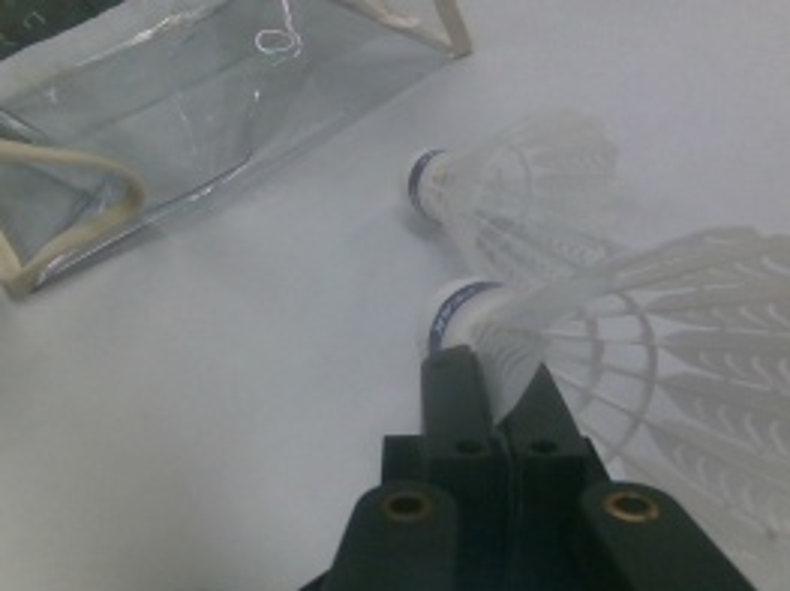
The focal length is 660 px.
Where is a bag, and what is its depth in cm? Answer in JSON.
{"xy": [166, 97], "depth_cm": 35.7}
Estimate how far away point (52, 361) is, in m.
0.24
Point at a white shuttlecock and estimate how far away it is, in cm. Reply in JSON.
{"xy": [515, 193], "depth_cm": 23.4}
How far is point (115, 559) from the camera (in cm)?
18.8
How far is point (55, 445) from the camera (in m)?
0.22
